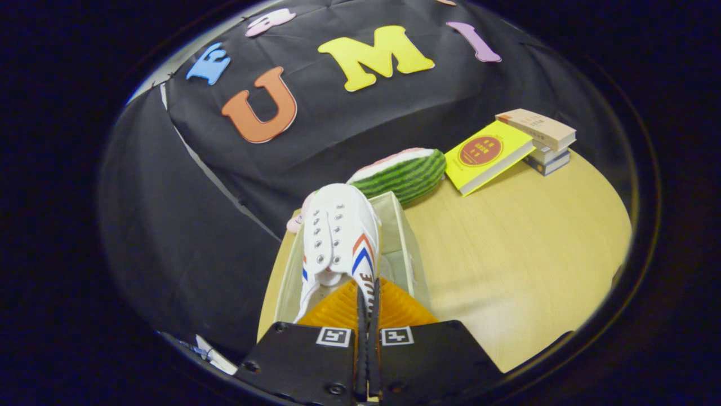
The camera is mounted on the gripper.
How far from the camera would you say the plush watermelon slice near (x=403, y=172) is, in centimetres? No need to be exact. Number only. 41
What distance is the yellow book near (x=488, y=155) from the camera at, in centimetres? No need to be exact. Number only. 38
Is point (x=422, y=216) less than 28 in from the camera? Yes
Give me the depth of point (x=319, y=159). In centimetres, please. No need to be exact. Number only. 68
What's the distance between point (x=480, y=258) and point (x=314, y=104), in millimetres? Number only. 723
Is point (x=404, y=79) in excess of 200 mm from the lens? Yes
